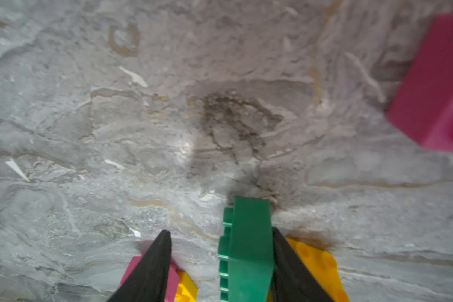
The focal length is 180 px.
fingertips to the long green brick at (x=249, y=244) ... 2.2 cm
